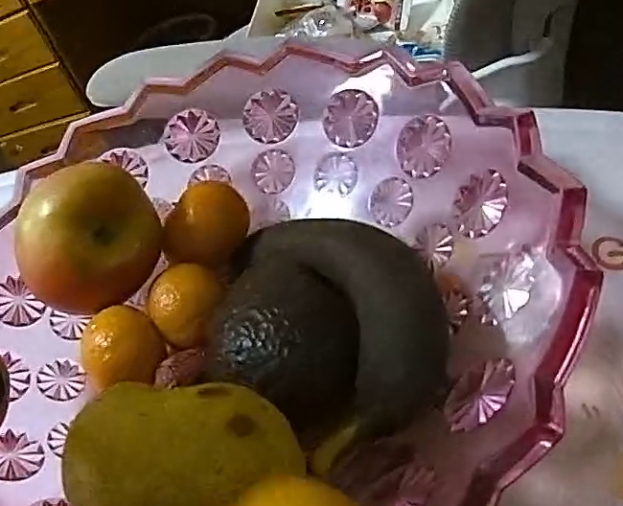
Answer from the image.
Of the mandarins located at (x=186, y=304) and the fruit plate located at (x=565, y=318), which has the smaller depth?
fruit plate
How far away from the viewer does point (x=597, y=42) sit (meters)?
0.630
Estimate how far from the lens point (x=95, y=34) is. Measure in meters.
1.284
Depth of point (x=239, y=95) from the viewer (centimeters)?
29.5
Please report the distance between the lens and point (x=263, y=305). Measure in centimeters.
20.8
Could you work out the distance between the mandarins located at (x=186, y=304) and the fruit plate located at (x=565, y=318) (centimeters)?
14.6
